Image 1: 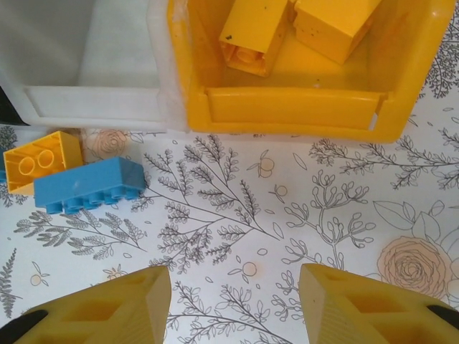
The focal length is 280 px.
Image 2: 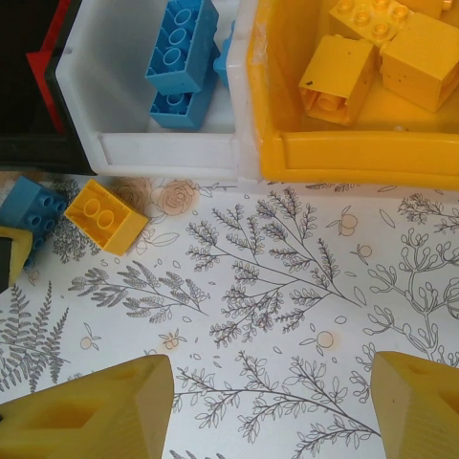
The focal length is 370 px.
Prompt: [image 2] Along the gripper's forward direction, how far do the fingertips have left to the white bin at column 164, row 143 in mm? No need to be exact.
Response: 156

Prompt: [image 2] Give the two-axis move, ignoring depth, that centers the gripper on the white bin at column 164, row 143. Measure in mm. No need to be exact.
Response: left by 62, up by 23

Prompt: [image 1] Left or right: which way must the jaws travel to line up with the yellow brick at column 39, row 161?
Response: left

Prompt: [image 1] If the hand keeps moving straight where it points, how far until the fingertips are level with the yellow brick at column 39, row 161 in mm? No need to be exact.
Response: 113

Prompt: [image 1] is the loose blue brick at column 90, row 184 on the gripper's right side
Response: no

